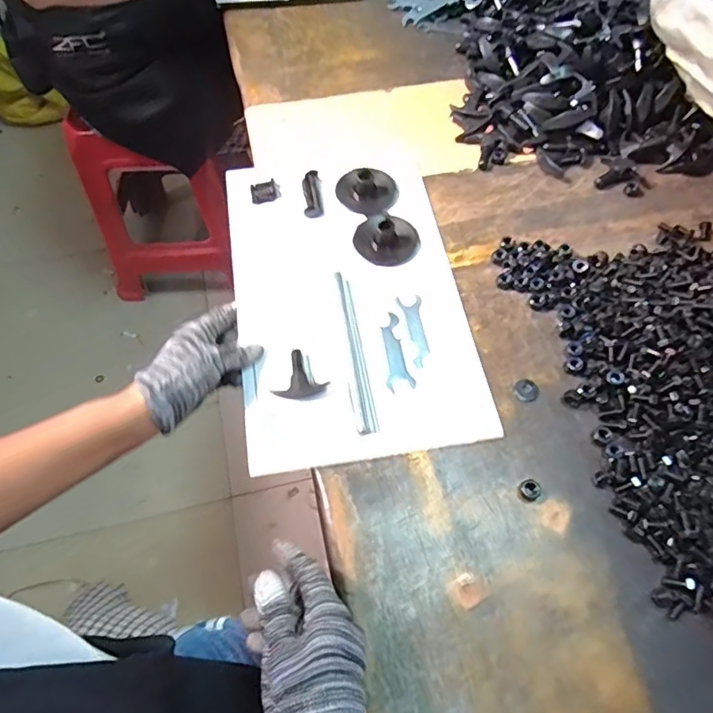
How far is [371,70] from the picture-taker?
748mm

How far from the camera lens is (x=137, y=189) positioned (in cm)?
148.3

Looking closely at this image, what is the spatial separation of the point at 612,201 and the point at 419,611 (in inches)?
19.80

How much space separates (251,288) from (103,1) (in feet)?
1.849

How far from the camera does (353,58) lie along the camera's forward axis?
30.27 inches

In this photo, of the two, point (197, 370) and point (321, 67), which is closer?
point (197, 370)

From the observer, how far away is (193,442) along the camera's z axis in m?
1.265

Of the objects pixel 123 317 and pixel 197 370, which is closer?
pixel 197 370

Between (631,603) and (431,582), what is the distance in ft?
0.513

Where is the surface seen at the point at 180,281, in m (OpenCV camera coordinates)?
(-0.490, -0.210, 1.454)

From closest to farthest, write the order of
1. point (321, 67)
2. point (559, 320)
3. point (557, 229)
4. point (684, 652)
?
point (684, 652) → point (559, 320) → point (557, 229) → point (321, 67)

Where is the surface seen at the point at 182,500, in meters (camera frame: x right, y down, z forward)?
(-0.387, 0.322, 1.164)

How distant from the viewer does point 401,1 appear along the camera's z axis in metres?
0.835

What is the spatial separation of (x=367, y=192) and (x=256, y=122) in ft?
0.669

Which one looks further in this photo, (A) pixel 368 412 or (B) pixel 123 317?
(B) pixel 123 317

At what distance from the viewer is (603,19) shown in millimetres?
664

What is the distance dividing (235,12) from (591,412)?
0.788 meters

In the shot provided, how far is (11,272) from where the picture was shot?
4.900 feet

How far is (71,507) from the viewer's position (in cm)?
119.6

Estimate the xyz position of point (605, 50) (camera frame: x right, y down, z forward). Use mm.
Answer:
(309, -379, 647)

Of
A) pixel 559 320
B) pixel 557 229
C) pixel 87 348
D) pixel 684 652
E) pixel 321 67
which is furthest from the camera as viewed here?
pixel 87 348

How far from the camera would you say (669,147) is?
0.627m

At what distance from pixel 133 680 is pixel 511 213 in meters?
0.554
